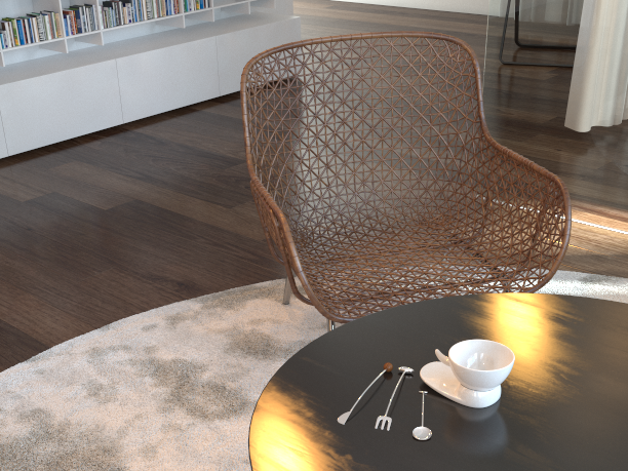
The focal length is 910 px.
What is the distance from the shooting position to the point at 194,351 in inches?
94.1

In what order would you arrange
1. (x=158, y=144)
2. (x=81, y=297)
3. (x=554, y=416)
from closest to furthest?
(x=554, y=416), (x=81, y=297), (x=158, y=144)

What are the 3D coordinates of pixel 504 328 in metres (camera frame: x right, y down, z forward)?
(0.31, 0.15, 1.50)

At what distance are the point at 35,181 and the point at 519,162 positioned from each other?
2.16 metres

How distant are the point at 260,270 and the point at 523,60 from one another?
114 centimetres

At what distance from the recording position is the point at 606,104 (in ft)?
9.90

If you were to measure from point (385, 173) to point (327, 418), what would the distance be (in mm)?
2527

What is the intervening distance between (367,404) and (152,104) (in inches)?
138

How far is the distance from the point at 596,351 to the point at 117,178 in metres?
2.69

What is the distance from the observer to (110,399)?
2174 millimetres

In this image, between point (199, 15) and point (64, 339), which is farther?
point (199, 15)

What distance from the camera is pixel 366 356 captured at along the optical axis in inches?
56.0

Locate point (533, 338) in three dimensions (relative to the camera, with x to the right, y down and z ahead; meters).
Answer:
(0.35, 0.17, 1.47)

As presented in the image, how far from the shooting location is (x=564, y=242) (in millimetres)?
2195

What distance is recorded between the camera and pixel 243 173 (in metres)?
3.78

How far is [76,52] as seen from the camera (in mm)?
4523

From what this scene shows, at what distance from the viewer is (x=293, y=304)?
2635 millimetres

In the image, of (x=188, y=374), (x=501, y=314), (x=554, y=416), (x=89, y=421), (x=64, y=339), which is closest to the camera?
(x=554, y=416)

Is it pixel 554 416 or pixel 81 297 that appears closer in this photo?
pixel 554 416

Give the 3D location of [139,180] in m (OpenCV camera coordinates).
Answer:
(-0.72, -0.23, 3.74)

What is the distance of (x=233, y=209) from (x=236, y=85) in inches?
68.4

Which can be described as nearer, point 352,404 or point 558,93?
point 352,404

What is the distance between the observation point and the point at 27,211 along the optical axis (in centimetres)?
343
